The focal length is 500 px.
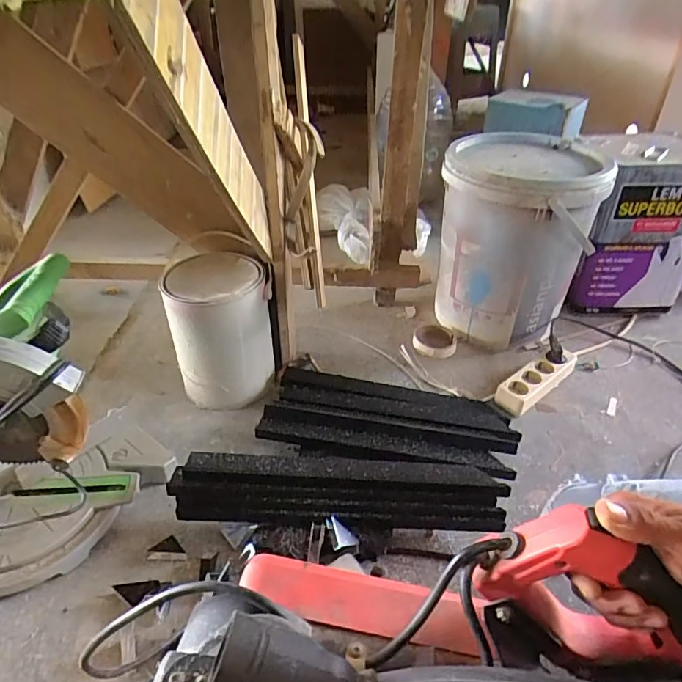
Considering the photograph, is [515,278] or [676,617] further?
[515,278]

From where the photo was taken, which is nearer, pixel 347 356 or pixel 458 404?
pixel 458 404

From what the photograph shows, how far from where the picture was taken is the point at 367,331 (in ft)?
3.553

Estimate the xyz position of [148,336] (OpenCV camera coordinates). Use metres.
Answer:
(-0.417, -0.010, 1.076)

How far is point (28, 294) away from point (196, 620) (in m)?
0.445

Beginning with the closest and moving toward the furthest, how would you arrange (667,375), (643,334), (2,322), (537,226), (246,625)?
(246,625), (2,322), (537,226), (667,375), (643,334)

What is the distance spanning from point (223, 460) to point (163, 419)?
22.9 cm

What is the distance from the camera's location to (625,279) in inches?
41.45

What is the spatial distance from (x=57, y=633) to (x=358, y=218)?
43.61 inches

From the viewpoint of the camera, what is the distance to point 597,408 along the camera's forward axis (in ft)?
2.938

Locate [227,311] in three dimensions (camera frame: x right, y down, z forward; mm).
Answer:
(-178, -47, 780)

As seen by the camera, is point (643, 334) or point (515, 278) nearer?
point (515, 278)

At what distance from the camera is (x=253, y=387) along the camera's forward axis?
0.900 m

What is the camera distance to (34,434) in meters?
0.632

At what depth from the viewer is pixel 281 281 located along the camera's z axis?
0.861 meters

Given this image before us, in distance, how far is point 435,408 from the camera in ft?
2.819

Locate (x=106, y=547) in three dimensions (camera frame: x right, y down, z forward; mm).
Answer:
(-323, 285, 686)

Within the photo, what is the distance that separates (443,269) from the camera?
1.035 meters

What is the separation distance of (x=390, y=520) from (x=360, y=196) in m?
0.967

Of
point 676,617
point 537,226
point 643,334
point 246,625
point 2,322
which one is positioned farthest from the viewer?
point 643,334

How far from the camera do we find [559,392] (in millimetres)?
928

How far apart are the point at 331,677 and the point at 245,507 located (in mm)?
417

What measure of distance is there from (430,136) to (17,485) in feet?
4.189
